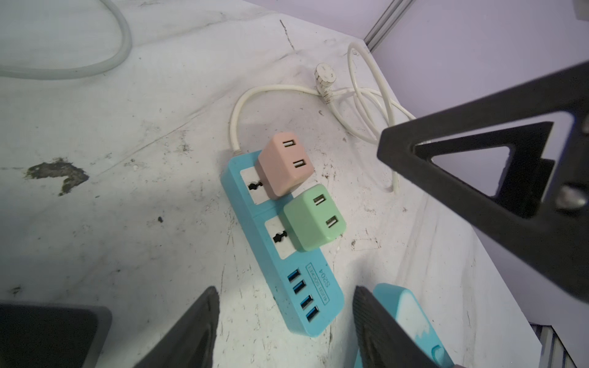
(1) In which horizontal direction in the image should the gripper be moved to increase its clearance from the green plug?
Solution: Left.
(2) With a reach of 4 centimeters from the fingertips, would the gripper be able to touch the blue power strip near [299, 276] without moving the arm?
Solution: No.
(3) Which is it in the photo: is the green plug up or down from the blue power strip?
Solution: Up.
